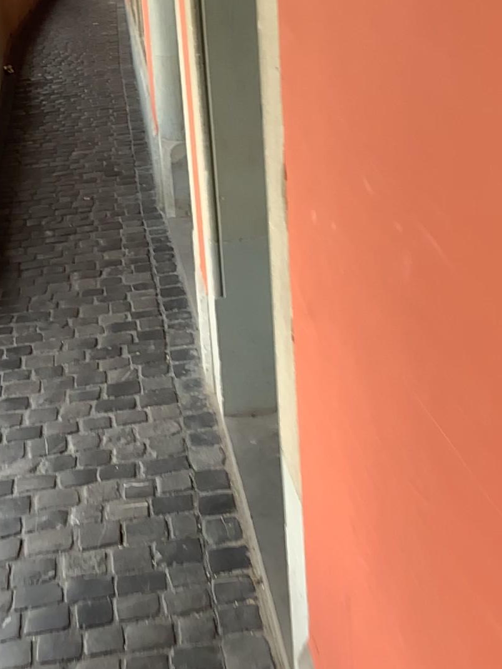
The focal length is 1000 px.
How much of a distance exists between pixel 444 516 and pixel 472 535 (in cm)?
6

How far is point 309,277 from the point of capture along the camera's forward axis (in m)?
1.17

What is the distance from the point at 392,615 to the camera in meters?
0.98

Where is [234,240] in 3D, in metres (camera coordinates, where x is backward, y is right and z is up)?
(-2.74, -0.05, 0.26)

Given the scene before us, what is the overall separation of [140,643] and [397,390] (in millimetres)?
1425

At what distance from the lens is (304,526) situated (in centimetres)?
135

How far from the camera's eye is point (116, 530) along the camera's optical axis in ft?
8.08

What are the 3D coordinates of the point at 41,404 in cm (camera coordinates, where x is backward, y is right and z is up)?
(-305, -64, -21)

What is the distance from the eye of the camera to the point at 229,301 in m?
2.86

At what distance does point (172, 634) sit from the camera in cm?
213

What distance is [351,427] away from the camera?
108 centimetres

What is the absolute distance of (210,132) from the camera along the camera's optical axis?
102 inches

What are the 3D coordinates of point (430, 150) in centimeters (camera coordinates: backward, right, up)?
(-68, 12, 12)

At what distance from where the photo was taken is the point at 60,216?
4507mm
